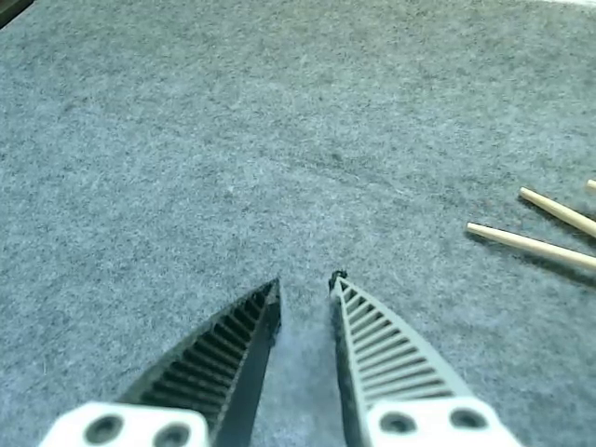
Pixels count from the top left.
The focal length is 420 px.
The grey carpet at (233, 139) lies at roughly 10.2 inches from the camera.
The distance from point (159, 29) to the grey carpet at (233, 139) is 6.0 inches.
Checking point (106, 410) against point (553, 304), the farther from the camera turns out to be point (553, 304).
